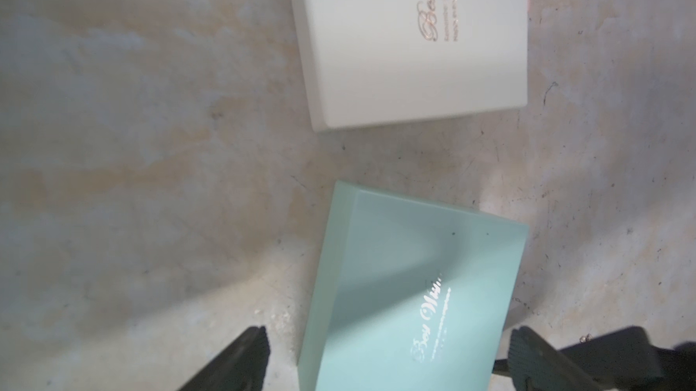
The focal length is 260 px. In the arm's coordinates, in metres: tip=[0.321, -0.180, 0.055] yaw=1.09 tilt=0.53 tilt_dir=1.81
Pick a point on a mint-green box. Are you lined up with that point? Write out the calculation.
Mint-green box: pixel (420, 262)
Spot straight below the gripper: (373, 322)
Error right in the image ≈ 0.020 m
Error up in the image ≈ 0.020 m
Image right, in the arm's axes = (cos(yaw), sin(yaw)) = (cos(1.09), sin(1.09)) = (0.462, 0.887)
Image up, in the arm's axes = (-sin(yaw), cos(yaw)) = (-0.887, 0.462)
Move = error right × image right + error up × image up = 0.020 × (0.462, 0.887) + 0.020 × (-0.887, 0.462) = (-0.009, 0.027) m
Goal = tip + move = (0.321, -0.180) + (-0.009, 0.027) = (0.312, -0.153) m
Length of the move = √((-0.009)² + 0.027²) = 0.028 m
Lined up (within 0.02 m)? 0.028 ≥ 0.02, so no
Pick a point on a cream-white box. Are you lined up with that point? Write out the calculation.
Cream-white box: pixel (412, 29)
Spot straight below the gripper: (373, 322)
Error right in the image ≈ 0.014 m
Error up in the image ≈ 0.102 m
Image right, in the arm's axes = (cos(yaw), sin(yaw)) = (cos(1.09), sin(1.09)) = (0.462, 0.887)
Image up, in the arm's axes = (-sin(yaw), cos(yaw)) = (-0.887, 0.462)
Move = error right × image right + error up × image up = 0.014 × (0.462, 0.887) + 0.102 × (-0.887, 0.462) = (-0.084, 0.060) m
Goal = tip + move = (0.321, -0.180) + (-0.084, 0.060) = (0.237, -0.120) m
Length of the move = √((-0.084)² + 0.060²) = 0.103 m
Lined up (within 0.02 m)? 0.103 ≥ 0.02, so no
